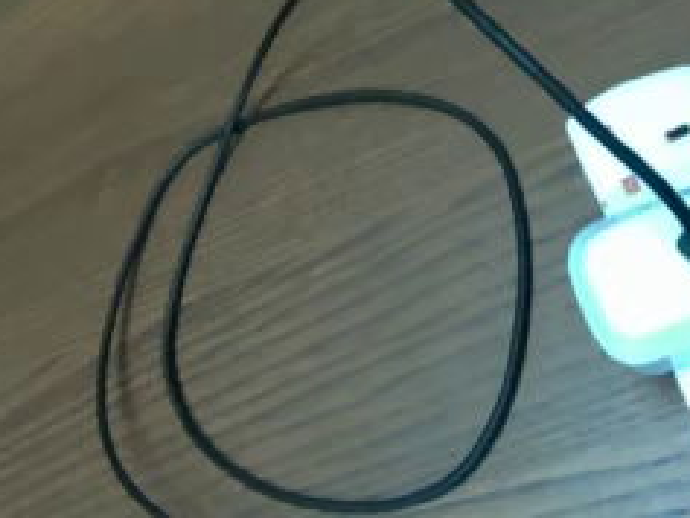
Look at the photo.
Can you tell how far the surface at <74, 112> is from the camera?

approx. 54.6 centimetres

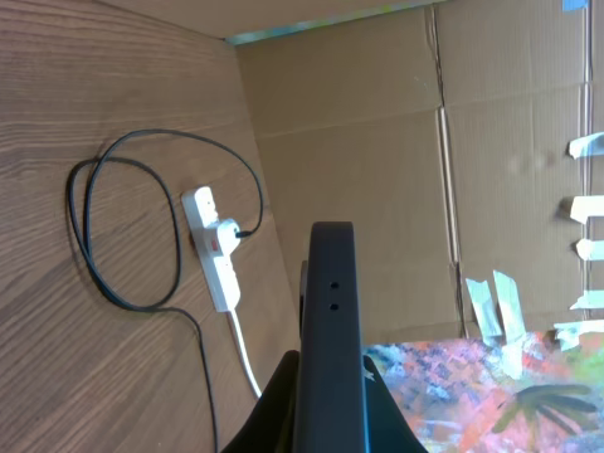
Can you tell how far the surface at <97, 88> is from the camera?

approx. 48.8 centimetres

